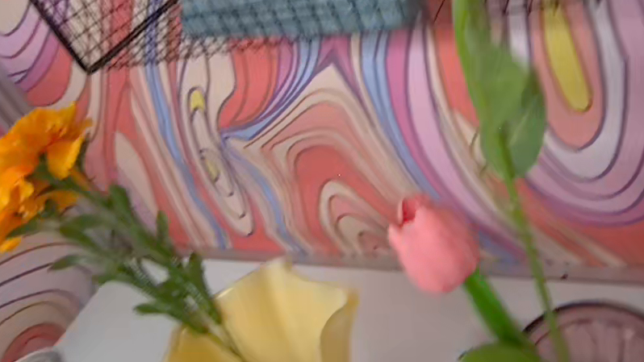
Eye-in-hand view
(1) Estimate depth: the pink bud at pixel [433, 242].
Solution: It's 25.9 centimeters away.
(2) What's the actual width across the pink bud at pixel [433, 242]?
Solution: About 4.4 centimeters.
